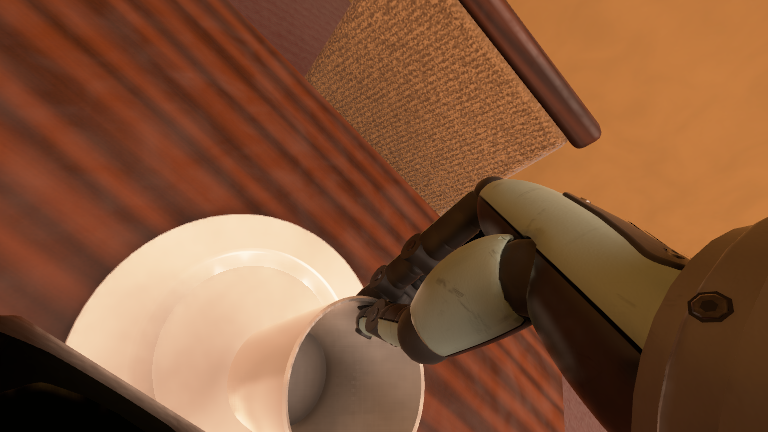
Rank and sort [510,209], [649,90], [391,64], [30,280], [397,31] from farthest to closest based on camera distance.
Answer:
1. [649,90]
2. [391,64]
3. [397,31]
4. [30,280]
5. [510,209]

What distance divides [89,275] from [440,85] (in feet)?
1.851

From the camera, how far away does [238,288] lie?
0.994 feet

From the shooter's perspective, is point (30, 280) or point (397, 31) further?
point (397, 31)

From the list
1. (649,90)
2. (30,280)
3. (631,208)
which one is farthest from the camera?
(631,208)

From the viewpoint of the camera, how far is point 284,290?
1.084 feet

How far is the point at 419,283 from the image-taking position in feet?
0.493

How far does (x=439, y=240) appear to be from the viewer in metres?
0.125

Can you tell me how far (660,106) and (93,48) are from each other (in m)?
2.866

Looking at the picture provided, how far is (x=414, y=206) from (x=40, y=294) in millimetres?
439

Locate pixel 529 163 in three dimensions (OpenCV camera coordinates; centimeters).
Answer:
(28.8, -10.4, 63.2)

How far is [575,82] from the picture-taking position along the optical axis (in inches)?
87.58

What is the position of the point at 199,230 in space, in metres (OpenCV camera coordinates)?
(-0.169, 0.013, 0.292)

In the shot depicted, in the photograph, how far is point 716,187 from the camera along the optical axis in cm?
230.5

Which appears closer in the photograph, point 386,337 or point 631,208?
point 386,337

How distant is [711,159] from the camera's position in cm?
221.4

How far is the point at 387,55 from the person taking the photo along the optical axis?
59.8cm

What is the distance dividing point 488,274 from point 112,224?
31.7 cm

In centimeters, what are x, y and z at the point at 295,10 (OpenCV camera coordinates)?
(-53.2, -123.6, 191.7)

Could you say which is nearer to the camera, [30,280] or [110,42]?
[30,280]

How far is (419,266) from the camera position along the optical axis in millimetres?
131

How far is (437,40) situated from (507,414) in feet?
1.992

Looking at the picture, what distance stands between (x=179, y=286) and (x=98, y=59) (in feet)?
0.815
